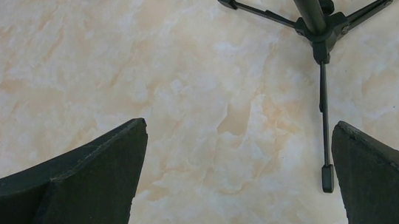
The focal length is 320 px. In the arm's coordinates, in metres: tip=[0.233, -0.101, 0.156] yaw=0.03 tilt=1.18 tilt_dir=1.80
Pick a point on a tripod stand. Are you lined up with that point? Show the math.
Tripod stand: at (320, 28)
Going straight down, the gripper lands at: (307, 150)
Error right in the image ≈ 0.028 m
Error up in the image ≈ 0.083 m
Image right, in the arm's axes = (cos(yaw), sin(yaw)) = (cos(0.03), sin(0.03)) = (1.000, 0.030)
Image up, in the arm's axes = (-sin(yaw), cos(yaw)) = (-0.030, 1.000)
Move = error right * image right + error up * image up = 0.028 * (1.000, 0.030) + 0.083 * (-0.030, 1.000) = (0.026, 0.084) m
New position = tip + move = (0.233, -0.101) + (0.026, 0.084) = (0.259, -0.017) m
Length of the move = sqrt(0.026^2 + 0.084^2) = 0.088 m
Lined up (within 0.02 m)? 0.088 >= 0.02, so no
